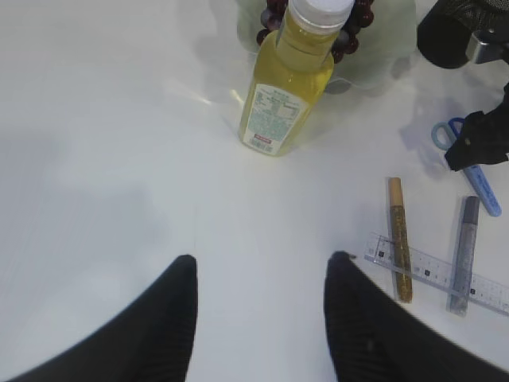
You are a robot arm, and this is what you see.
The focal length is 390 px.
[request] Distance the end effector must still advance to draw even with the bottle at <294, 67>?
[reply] 7.9 inches
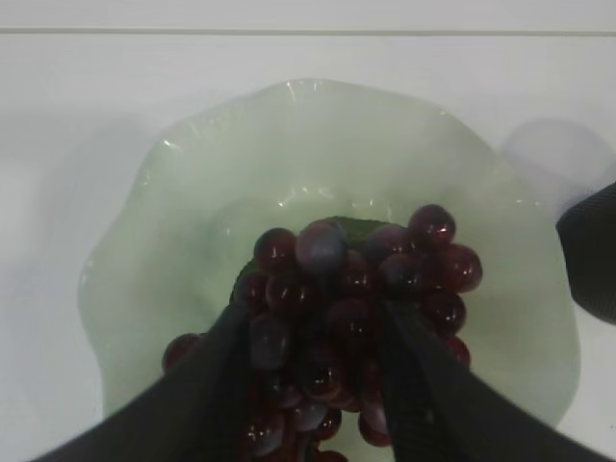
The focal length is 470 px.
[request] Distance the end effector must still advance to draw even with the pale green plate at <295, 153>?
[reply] 6.2 inches
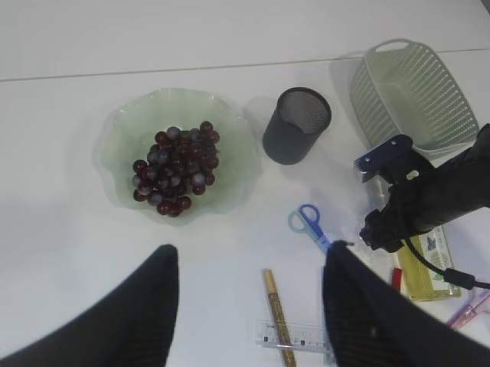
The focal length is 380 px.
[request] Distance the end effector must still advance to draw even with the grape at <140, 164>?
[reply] 14.0 inches
